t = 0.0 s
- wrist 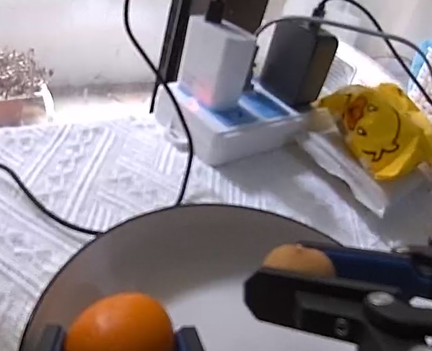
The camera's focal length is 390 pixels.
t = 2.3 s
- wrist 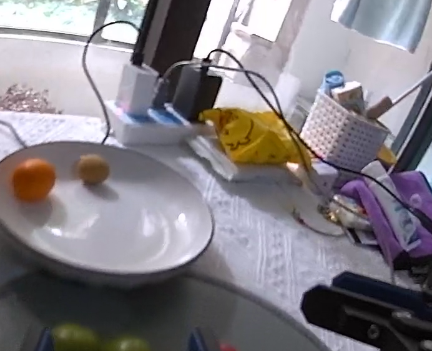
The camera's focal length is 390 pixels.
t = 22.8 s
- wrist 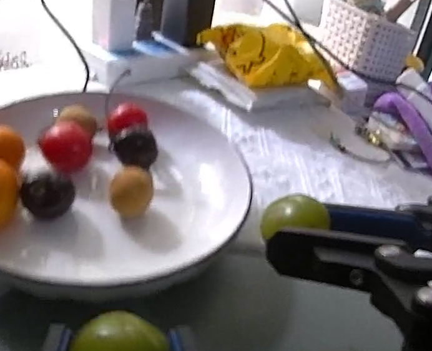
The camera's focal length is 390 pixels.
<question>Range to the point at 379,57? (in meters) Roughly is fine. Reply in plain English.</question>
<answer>Judging by eye, the point at 379,57 is 0.43 m from the camera.</answer>
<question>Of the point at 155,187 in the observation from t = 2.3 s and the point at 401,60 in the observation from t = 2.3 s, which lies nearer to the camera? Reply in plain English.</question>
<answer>Between the point at 155,187 in the observation from t = 2.3 s and the point at 401,60 in the observation from t = 2.3 s, the one more in the foreground is the point at 155,187 in the observation from t = 2.3 s.</answer>
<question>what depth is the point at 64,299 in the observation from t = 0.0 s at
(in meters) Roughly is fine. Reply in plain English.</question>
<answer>The range from the camera to the point at 64,299 in the observation from t = 0.0 s is 0.12 m.</answer>
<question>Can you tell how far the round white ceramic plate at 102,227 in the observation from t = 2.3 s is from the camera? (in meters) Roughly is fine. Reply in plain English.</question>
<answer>The round white ceramic plate at 102,227 in the observation from t = 2.3 s lies at roughly 0.28 m from the camera.</answer>
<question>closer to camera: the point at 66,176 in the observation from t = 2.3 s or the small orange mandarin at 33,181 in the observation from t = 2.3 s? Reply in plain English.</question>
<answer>In the comparison between the point at 66,176 in the observation from t = 2.3 s and the small orange mandarin at 33,181 in the observation from t = 2.3 s, the closer to the camera is the small orange mandarin at 33,181 in the observation from t = 2.3 s.</answer>
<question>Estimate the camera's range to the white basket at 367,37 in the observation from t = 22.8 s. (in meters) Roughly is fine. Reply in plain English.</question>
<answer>Judging by eye, the white basket at 367,37 in the observation from t = 22.8 s is 0.41 m from the camera.</answer>
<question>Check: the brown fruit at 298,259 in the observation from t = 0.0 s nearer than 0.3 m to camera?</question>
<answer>Yep.</answer>
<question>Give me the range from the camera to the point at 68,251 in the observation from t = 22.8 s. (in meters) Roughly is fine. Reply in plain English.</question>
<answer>The z-distance from the camera to the point at 68,251 in the observation from t = 22.8 s is 0.17 m.</answer>
